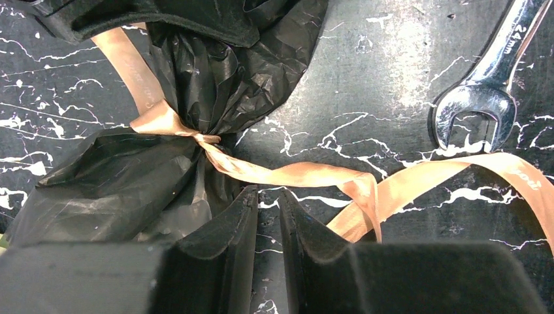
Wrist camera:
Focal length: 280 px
With the photo rotated by two full turns, is the tan ribbon at <297, 173> to the left or right of the wrench at <483, 98>?
left

In a mirrored copy of the camera image, which side of the wrench at <483, 98> would the tan ribbon at <297, 173> appear on: left or right?
right

